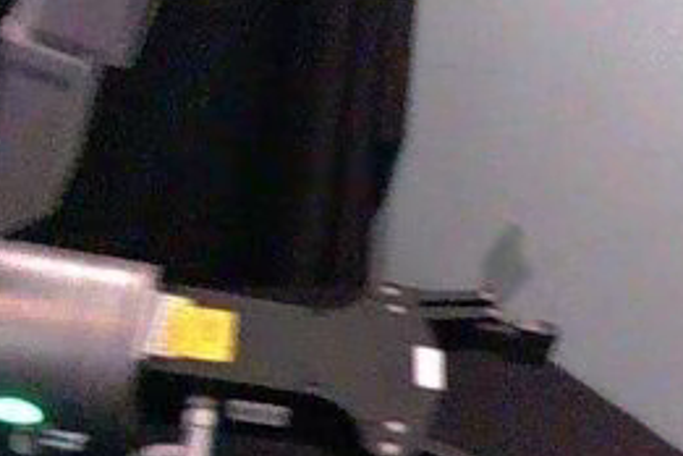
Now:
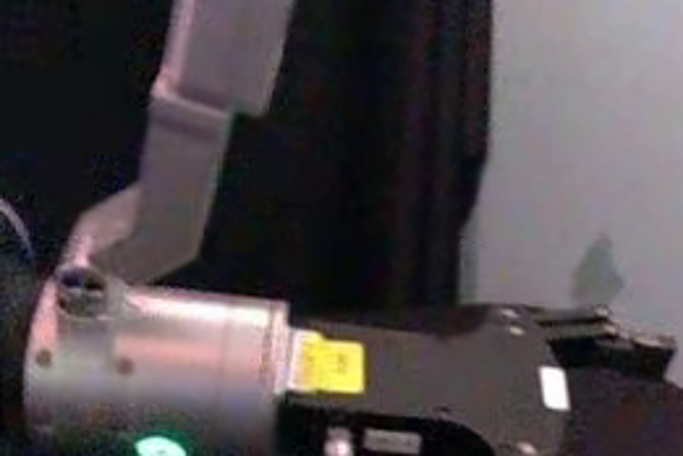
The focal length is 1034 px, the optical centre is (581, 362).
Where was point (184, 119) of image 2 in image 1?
[41, 65]
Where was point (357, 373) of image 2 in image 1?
[225, 342]
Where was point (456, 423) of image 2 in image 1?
[325, 398]
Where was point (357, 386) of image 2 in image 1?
[224, 355]
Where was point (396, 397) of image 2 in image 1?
[265, 368]
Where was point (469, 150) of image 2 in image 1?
[385, 135]
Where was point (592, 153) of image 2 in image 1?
[507, 146]
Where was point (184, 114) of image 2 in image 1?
[41, 60]
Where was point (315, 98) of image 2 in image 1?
[230, 74]
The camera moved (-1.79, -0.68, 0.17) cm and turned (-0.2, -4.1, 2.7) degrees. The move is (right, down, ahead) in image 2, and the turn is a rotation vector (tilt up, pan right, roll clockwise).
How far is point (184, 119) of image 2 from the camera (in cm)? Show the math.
Same point in image 1: (41, 65)
Lens distortion: small
Corrected for the turn = (41, 65) rotated by (0.2, 4.1, -2.7) degrees = (119, 95)
Shift in x = 119 − 184 = -65 px
Pixels from centre = 119 − 581 = -462 px
Depth = (focal length × move right − pixels from centre × move ahead) ÷ shift = (1034 × (-1.79) − (-462) × 0.17) ÷ (-65) = (-1850.86 − (-78.54)) ÷ (-65) = -1772.32 ÷ (-65) = 27.3 cm
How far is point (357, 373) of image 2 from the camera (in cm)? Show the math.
Same point in image 1: (225, 342)
Lens distortion: small
Corrected for the turn = (225, 342) rotated by (0.2, 4.1, -2.7) degrees = (305, 354)
Shift in x = 305 − 357 = -52 px
Pixels from centre = 305 − 581 = -276 px
Depth = (focal length × move right − pixels from centre × move ahead) ÷ shift = (1034 × (-1.79) − (-276) × 0.17) ÷ (-52) = (-1850.86 − (-46.92)) ÷ (-52) = -1803.94 ÷ (-52) = 34.7 cm
